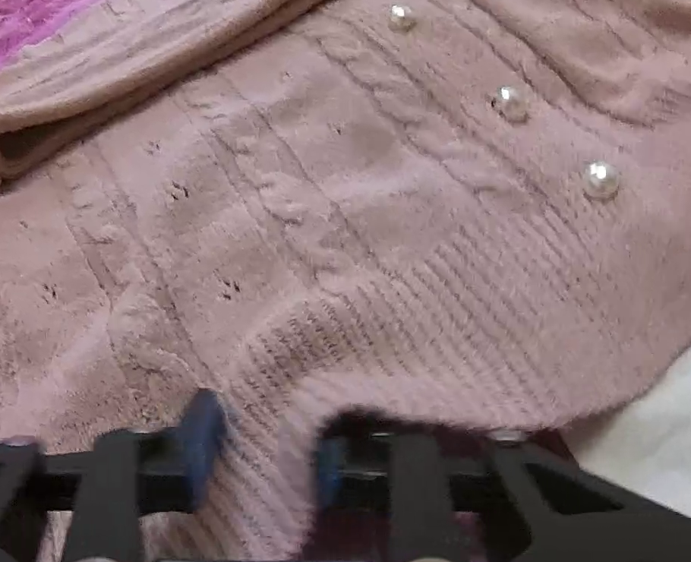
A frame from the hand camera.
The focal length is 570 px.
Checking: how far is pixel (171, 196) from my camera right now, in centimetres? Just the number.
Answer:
22.0
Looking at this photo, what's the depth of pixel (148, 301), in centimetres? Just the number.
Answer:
18.5
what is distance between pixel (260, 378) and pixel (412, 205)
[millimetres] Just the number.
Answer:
82
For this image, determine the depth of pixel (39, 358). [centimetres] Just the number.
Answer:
17.7
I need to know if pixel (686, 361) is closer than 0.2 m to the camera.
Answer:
Yep.
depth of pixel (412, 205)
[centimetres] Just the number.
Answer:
19.3
